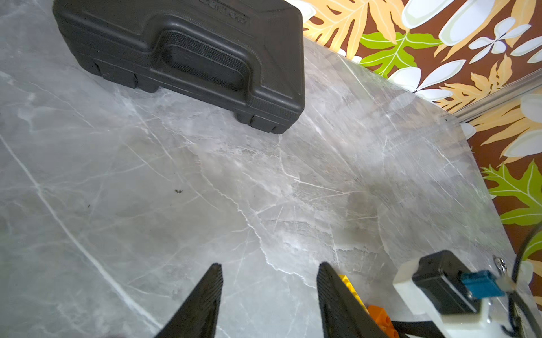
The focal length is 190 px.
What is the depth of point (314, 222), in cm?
24.9
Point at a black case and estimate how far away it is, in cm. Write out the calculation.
Pixel: (221, 52)
Opposite edges: (82, 66), (303, 66)
Size in pixels = 303 − 82 = 221 px
Physical size ≈ 23.2 cm
Distance = focal length × physical size / size in pixels = 190 × 23.2 / 221 = 19.9 cm
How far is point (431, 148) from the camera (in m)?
0.46
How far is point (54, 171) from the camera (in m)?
0.16
